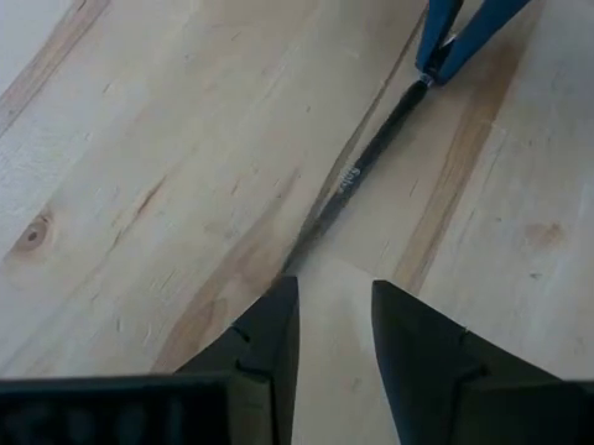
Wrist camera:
Is it point (x=170, y=318) or point (x=279, y=126) that's closer to the camera?
point (x=170, y=318)
Tell me the distance from the viewpoint to point (x=408, y=397). I need it in cm. A rough figure will do.
8
what is distance of point (x=390, y=37) to the camera
I need it in cm. A rough figure will do.
16
Say the depth of point (x=264, y=319). I need it in cm. A rough figure will do.
8
